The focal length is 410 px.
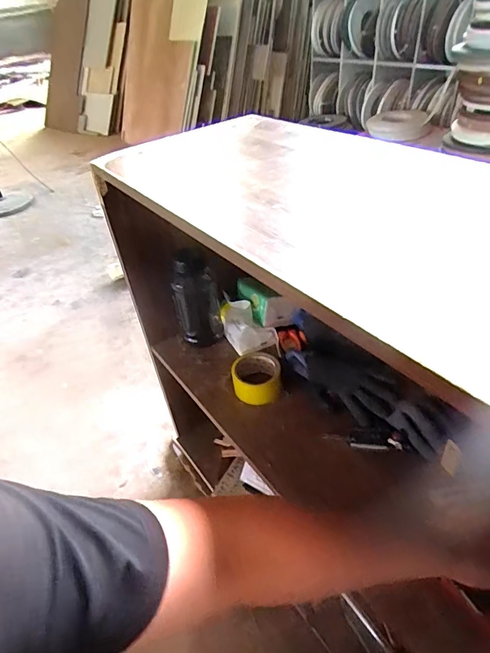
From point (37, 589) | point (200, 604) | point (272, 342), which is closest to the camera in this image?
point (37, 589)

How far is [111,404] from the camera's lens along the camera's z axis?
1559mm

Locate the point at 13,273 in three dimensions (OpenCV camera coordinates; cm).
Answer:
(-140.3, -32.1, 248.6)

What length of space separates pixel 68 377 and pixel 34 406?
0.178 m

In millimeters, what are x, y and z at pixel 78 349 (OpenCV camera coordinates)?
(-718, 101, 1771)

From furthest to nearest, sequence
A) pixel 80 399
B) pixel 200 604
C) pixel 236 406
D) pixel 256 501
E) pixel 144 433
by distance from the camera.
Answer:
pixel 80 399
pixel 144 433
pixel 236 406
pixel 256 501
pixel 200 604

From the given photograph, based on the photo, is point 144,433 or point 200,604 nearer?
point 200,604

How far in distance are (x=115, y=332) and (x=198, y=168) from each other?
109.3 cm

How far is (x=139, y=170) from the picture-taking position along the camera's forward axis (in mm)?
761

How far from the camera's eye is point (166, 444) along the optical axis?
1.292 metres

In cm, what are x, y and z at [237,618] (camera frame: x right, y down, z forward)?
(-1.9, 72.3, 101.6)

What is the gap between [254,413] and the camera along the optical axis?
787 mm

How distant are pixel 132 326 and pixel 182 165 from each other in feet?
3.546

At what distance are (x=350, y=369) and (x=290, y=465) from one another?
21.0 centimetres

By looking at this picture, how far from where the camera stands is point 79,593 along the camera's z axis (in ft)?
0.755

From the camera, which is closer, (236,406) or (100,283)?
(236,406)

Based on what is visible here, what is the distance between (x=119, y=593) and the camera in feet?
0.791

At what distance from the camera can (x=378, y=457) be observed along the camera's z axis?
2.239 feet

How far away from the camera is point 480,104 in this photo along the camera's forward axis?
1.960m

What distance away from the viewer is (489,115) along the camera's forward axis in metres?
1.922

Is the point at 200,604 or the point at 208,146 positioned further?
the point at 208,146

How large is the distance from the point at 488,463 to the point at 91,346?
5.070ft

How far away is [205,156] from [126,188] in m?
0.309
